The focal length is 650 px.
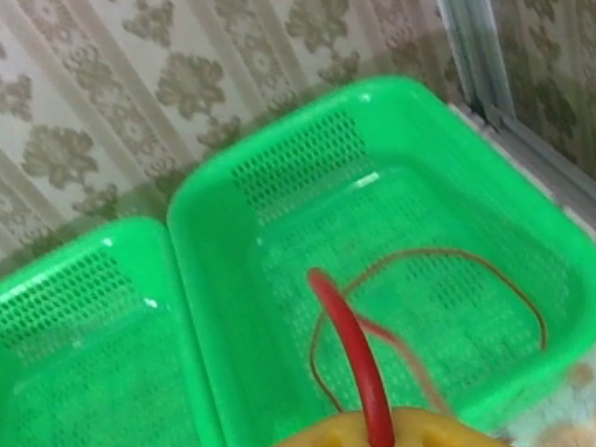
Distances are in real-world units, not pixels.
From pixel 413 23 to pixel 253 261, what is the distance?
0.30 meters

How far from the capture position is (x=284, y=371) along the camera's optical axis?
1.768 ft

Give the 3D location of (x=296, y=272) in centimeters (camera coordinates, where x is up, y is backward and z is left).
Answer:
(-4.7, -62.3, 0.0)

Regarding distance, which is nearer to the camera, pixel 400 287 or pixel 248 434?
pixel 248 434

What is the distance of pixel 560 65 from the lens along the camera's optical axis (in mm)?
559

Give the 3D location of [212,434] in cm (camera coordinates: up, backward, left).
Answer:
(-13.3, -42.1, 5.3)

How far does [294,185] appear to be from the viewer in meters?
0.67

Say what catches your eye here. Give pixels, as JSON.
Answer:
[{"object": "red-orange cable", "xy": [355, 358]}]

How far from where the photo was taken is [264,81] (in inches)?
25.85

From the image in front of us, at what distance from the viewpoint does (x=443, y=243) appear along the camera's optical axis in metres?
0.57

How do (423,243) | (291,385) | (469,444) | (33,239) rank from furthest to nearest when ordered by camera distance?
1. (33,239)
2. (423,243)
3. (291,385)
4. (469,444)

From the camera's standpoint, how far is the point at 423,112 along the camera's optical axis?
0.57 meters

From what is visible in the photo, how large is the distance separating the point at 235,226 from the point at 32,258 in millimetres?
217

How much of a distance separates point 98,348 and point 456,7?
1.640 ft

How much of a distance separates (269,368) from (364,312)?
0.10 m

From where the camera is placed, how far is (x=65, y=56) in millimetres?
588

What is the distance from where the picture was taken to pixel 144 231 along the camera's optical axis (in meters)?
0.61

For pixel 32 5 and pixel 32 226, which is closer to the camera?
pixel 32 5
